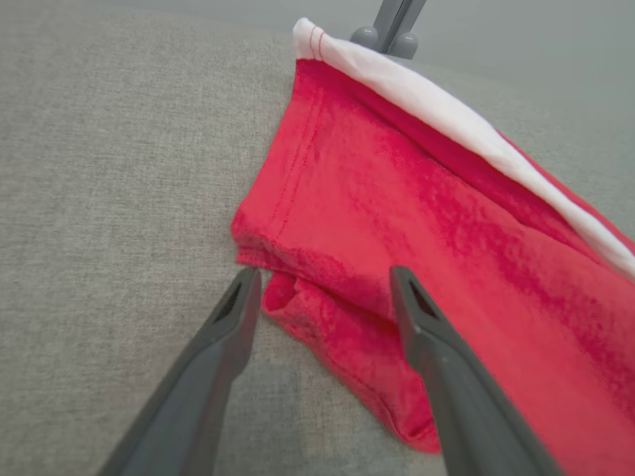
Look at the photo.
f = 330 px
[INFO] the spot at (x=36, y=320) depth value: 10.8 cm.
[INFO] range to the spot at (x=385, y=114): 16.4 cm.
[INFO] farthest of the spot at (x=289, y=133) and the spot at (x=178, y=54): The spot at (x=178, y=54).
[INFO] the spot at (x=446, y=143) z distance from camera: 15.7 cm.
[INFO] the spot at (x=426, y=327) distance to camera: 7.8 cm.
